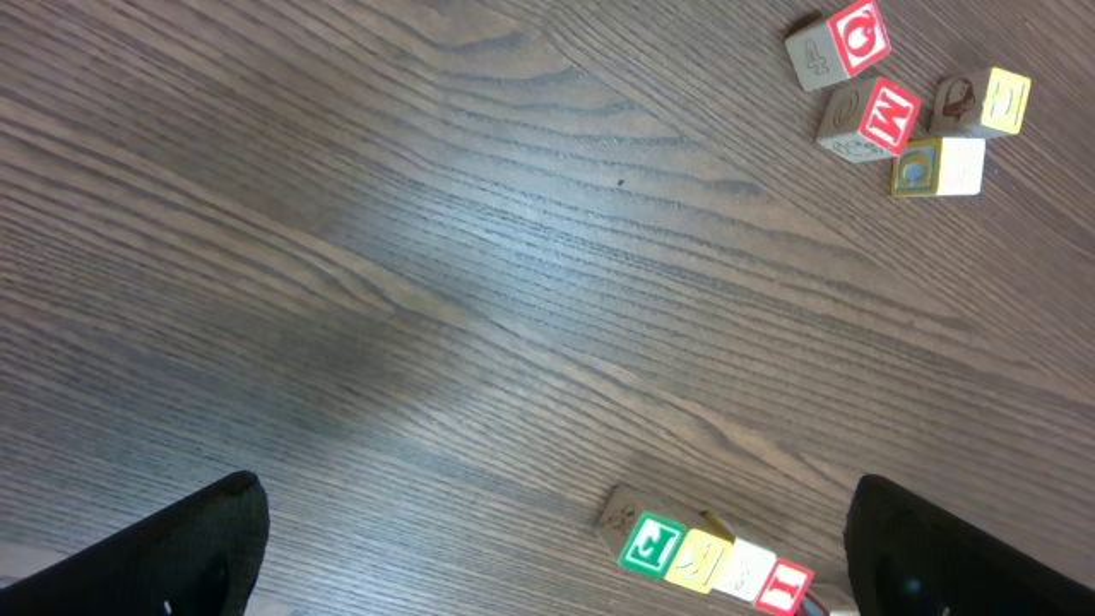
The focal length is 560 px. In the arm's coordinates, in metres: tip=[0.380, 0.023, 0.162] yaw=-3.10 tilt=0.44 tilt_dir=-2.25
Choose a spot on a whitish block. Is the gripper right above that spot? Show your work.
Whitish block: pixel (982, 96)
Spot straight below the gripper: (437, 336)
Offset right in the picture ~ 0.286 m
Offset up in the picture ~ 0.123 m
Picture right, in the arm's axes = (cos(yaw), sin(yaw)) = (cos(-3.10), sin(-3.10)) = (-0.999, -0.042)
Picture up, in the arm's axes = (-sin(yaw), cos(yaw)) = (0.042, -0.999)
Move = offset right * picture right + offset up * picture up = 0.286 * (-0.999, -0.042) + 0.123 * (0.042, -0.999) = (-0.281, -0.135) m
Target = tip + move = (0.380, 0.023) + (-0.281, -0.135) = (0.099, -0.112) m
Length of the move = sqrt((-0.281)**2 + (-0.135)**2) = 0.312 m
Lined up (within 0.02 m)? 0.312 >= 0.02, so no
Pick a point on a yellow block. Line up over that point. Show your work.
Yellow block: pixel (705, 550)
Spot straight below the gripper: (437, 336)
Offset right in the picture ~ 0.128 m
Offset up in the picture ~ -0.111 m
Picture right, in the arm's axes = (cos(yaw), sin(yaw)) = (cos(-3.10), sin(-3.10)) = (-0.999, -0.042)
Picture up, in the arm's axes = (-sin(yaw), cos(yaw)) = (0.042, -0.999)
Move = offset right * picture right + offset up * picture up = 0.128 * (-0.999, -0.042) + (-0.111) * (0.042, -0.999) = (-0.133, 0.106) m
Target = tip + move = (0.380, 0.023) + (-0.133, 0.106) = (0.247, 0.129) m
Length of the move = sqrt((-0.133)**2 + 0.106**2) = 0.170 m
Lined up before moving (within 0.02 m)? 0.170 >= 0.02, so no
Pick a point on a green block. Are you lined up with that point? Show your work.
Green block: pixel (656, 539)
Spot straight below the gripper: (437, 336)
Offset right in the picture ~ 0.100 m
Offset up in the picture ~ -0.100 m
Picture right, in the arm's axes = (cos(yaw), sin(yaw)) = (cos(-3.10), sin(-3.10)) = (-0.999, -0.042)
Picture up, in the arm's axes = (-sin(yaw), cos(yaw)) = (0.042, -0.999)
Move = offset right * picture right + offset up * picture up = 0.100 * (-0.999, -0.042) + (-0.100) * (0.042, -0.999) = (-0.104, 0.096) m
Target = tip + move = (0.380, 0.023) + (-0.104, 0.096) = (0.276, 0.119) m
Length of the move = sqrt((-0.104)**2 + 0.096**2) = 0.142 m
Lined up (within 0.02 m)? 0.142 >= 0.02, so no
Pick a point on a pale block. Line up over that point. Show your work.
Pale block: pixel (868, 120)
Spot straight below the gripper: (437, 336)
Offset right in the picture ~ 0.208 m
Offset up in the picture ~ 0.104 m
Picture right, in the arm's axes = (cos(yaw), sin(yaw)) = (cos(-3.10), sin(-3.10)) = (-0.999, -0.042)
Picture up, in the arm's axes = (-sin(yaw), cos(yaw)) = (0.042, -0.999)
Move = offset right * picture right + offset up * picture up = 0.208 * (-0.999, -0.042) + 0.104 * (0.042, -0.999) = (-0.203, -0.113) m
Target = tip + move = (0.380, 0.023) + (-0.203, -0.113) = (0.177, -0.090) m
Length of the move = sqrt((-0.203)**2 + (-0.113)**2) = 0.232 m
Lined up before moving (within 0.02 m)? 0.232 >= 0.02, so no
